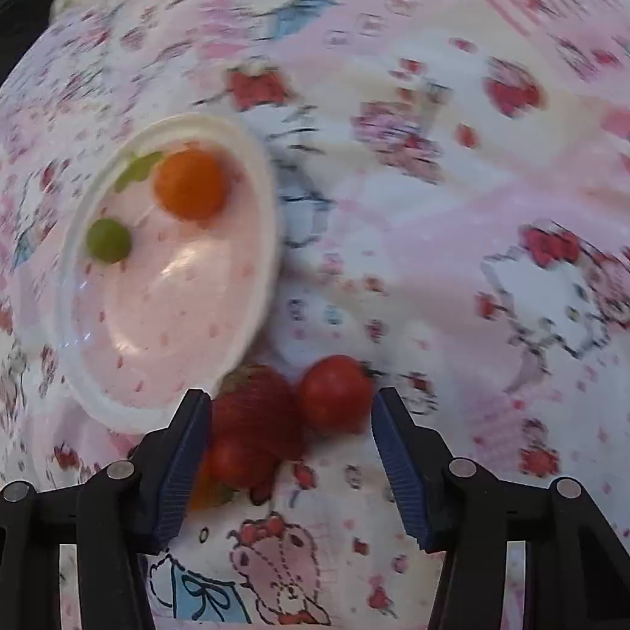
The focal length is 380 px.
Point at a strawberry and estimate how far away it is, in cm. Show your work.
Position in the image: (254, 407)
Opposite edges: (217, 395), (301, 421)
Size in the image = √((301 − 217)² + (421 − 395)²) = 88 px
True size ≈ 3.5 cm
Depth = focal length × true size / size in the image = 380 × 3.5 / 88 = 15.1 cm
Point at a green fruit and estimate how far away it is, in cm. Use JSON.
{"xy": [108, 238], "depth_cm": 23.4}
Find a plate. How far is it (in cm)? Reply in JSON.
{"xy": [149, 327], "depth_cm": 22.7}
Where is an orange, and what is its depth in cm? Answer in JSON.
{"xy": [189, 178], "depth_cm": 19.0}
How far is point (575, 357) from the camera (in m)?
0.099
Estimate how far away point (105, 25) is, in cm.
36.0
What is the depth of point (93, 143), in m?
0.285
